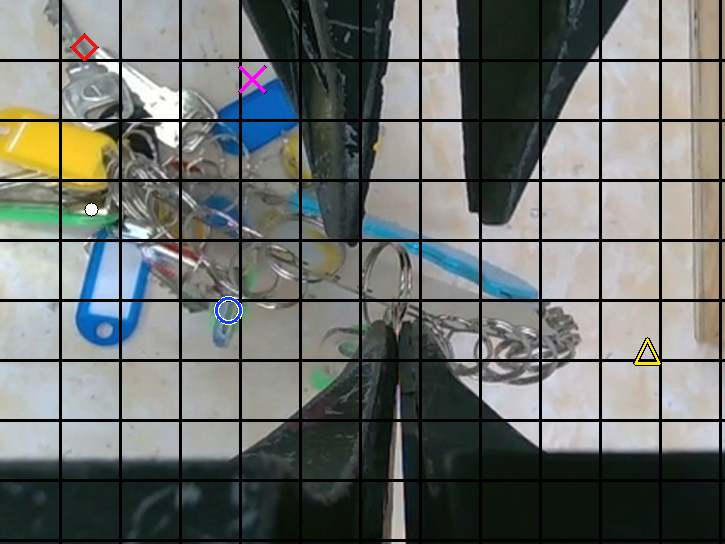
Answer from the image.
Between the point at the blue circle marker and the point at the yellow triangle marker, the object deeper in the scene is the point at the yellow triangle marker.
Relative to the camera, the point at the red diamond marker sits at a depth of 10.6 inches.
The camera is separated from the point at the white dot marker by 10.3 inches.
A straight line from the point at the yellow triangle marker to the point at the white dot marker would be 11.8 inches long.
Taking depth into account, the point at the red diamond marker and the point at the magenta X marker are 2.6 inches apart.
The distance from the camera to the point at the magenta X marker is 11.6 inches.
